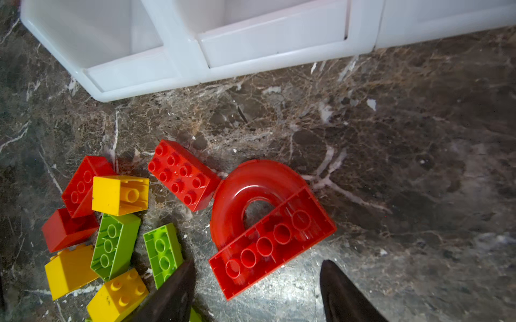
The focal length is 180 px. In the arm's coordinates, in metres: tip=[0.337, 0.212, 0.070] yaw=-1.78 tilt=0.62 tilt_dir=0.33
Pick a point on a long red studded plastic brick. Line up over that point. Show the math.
Long red studded plastic brick: at (298, 224)
Going straight down, the gripper lands at: (272, 247)
Offset right in the picture ≈ 0.017 m
Offset up in the picture ≈ 0.016 m
Picture right, in the arm's axes = (cos(yaw), sin(yaw)) = (cos(-1.78), sin(-1.78)) = (-0.208, -0.978)
Picture up, in the arm's axes = (-sin(yaw), cos(yaw)) = (0.978, -0.208)
Move = offset right × picture right + offset up × picture up = 0.017 × (-0.208, -0.978) + 0.016 × (0.978, -0.208) = (0.012, -0.020) m
Goal = tip + move = (0.337, 0.212) + (0.012, -0.020) = (0.349, 0.192) m
Distance to move = √(0.012² + (-0.020)²) = 0.023 m
Already lined up (within 0.02 m)? 0.023 ≥ 0.02, so no
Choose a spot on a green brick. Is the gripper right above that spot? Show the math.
Green brick: at (119, 227)
Going straight down, the gripper lands at: (272, 247)
Offset right in the picture ≈ -0.163 m
Offset up in the picture ≈ -0.004 m
Picture right, in the arm's axes = (cos(yaw), sin(yaw)) = (cos(-1.78), sin(-1.78)) = (-0.208, -0.978)
Picture up, in the arm's axes = (-sin(yaw), cos(yaw)) = (0.978, -0.208)
Move = offset right × picture right + offset up × picture up = -0.163 × (-0.208, -0.978) + (-0.004) × (0.978, -0.208) = (0.030, 0.160) m
Goal = tip + move = (0.337, 0.212) + (0.030, 0.160) = (0.367, 0.372) m
Distance to move = √(0.030² + 0.160²) = 0.163 m
Lined up (within 0.02 m)? 0.163 ≥ 0.02, so no
